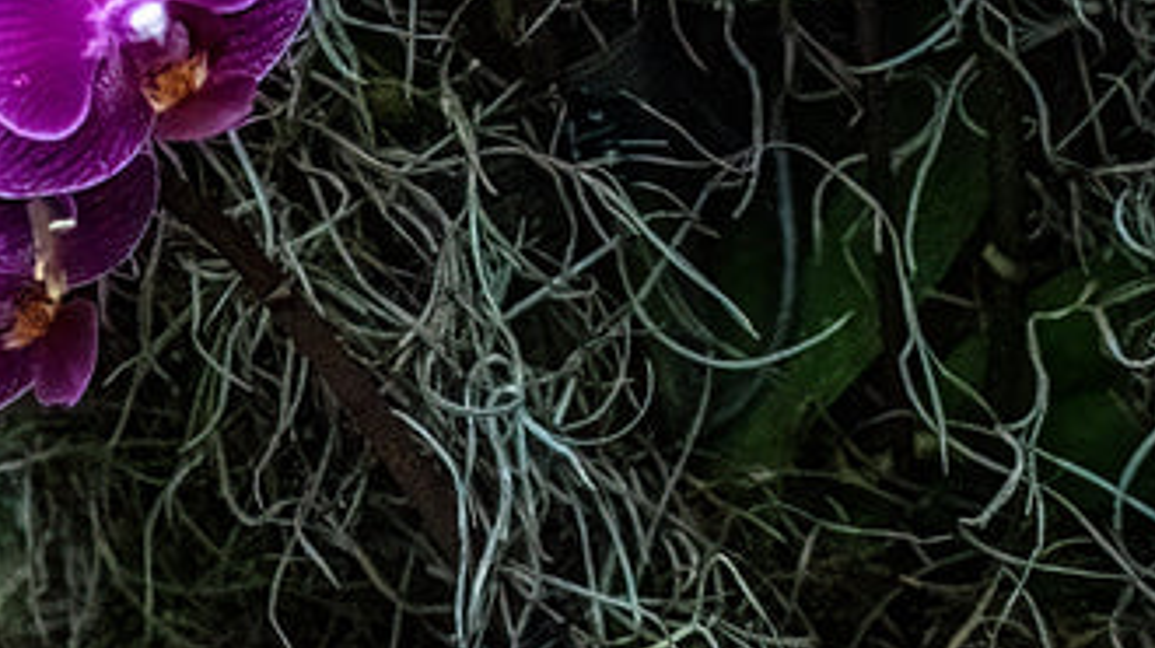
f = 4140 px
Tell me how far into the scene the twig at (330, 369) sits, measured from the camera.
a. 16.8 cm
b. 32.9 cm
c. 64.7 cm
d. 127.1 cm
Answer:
c
